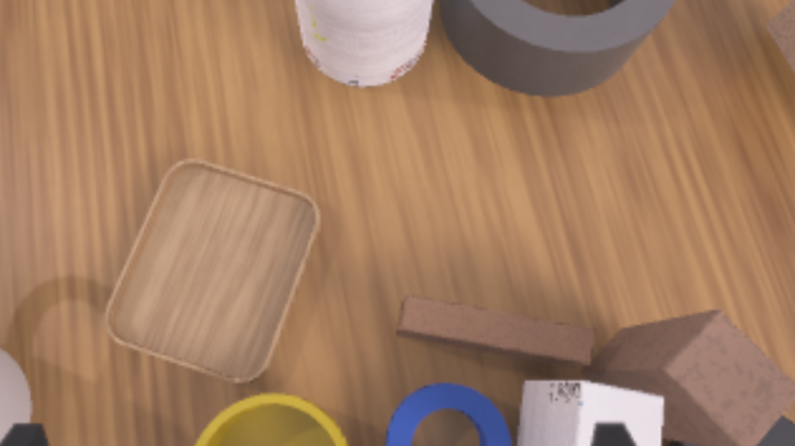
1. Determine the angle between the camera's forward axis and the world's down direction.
14 deg
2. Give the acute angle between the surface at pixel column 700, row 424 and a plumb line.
1 deg
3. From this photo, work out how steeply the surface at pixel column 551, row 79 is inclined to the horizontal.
90 deg
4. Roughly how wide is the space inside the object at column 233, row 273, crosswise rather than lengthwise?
75 mm
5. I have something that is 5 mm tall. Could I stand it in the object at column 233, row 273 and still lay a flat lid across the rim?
Yep
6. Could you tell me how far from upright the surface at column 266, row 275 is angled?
90 deg
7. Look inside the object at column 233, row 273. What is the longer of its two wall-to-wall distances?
88 mm
